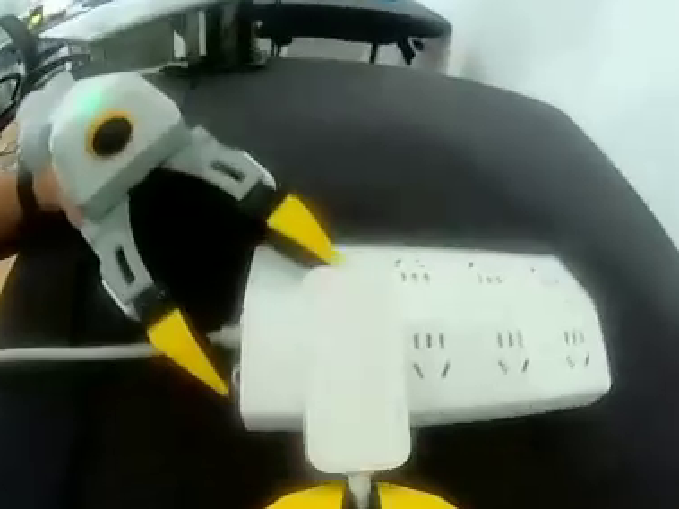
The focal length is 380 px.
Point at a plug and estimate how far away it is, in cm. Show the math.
Position in the image: (357, 366)
Edges: (308, 369), (404, 368)
Apparent size = sqrt((404 - 308)^2 + (369 - 368)^2) = 96 px
Physical size: about 3.1 cm
Depth = focal length * physical size / apparent size = 380 * 3.1 / 96 = 12.3 cm
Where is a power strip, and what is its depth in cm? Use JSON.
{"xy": [513, 353], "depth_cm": 18.0}
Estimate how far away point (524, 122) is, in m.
0.457
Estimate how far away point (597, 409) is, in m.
0.203
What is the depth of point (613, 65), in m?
0.408
